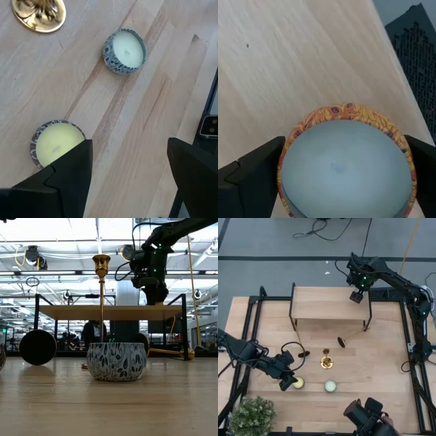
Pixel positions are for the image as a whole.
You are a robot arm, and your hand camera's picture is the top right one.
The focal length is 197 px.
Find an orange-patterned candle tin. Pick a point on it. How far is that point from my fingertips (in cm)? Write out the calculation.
Where the fingertips would meet: at (341, 143), depth ≈ 10.9 cm
Orange-patterned candle tin: at (344, 160), depth ≈ 8.3 cm
Forward = object depth - fingertip depth = 8.3 - 10.9 = -2.6 cm
Right of the fingertips ≈ -0.1 cm
Down from the fingertips ≈ 0.3 cm
Straight-line distance = sqrt(forward^2 + right^2 + down^2) = sqrt((-2.6)^2 + (-0.1)^2 + 0.3^2) = 2.6 cm
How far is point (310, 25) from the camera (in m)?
0.103
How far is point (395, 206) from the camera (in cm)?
8.5
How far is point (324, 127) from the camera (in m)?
0.081
